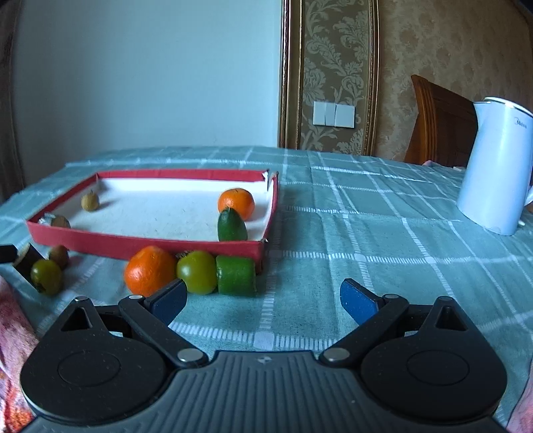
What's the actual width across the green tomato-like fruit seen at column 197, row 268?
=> 3.1 centimeters or so.
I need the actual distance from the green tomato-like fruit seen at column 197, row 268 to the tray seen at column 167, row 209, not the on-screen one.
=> They're about 17.0 centimeters apart.
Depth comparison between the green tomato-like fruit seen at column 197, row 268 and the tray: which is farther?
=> The tray is deeper.
